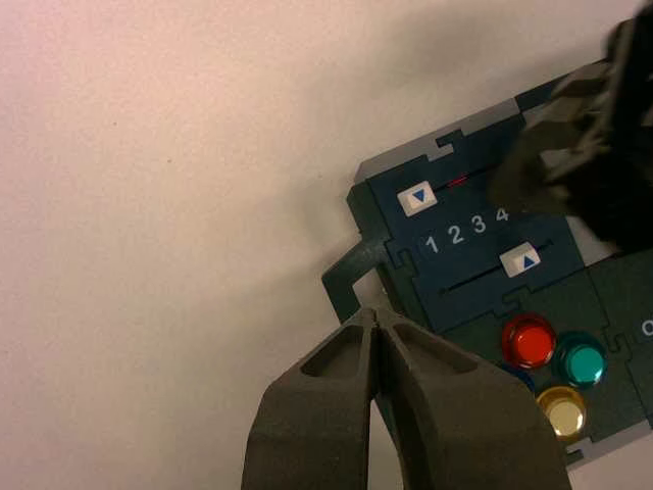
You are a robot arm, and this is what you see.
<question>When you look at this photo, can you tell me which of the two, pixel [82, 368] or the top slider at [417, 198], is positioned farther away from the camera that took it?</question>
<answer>Pixel [82, 368] is the farther one.</answer>
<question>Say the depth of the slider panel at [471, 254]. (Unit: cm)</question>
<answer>Around 25.4 cm.</answer>
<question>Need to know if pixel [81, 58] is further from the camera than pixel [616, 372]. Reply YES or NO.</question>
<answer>YES</answer>
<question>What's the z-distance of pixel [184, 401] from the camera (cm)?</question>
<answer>Looks like 34.4 cm.</answer>
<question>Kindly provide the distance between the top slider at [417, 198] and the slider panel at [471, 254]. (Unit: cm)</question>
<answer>They're about 4.6 cm apart.</answer>
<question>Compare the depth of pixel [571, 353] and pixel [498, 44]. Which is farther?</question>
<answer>That's pixel [498, 44].</answer>
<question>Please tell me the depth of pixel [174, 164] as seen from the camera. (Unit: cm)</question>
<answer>About 34.2 cm from the camera.</answer>
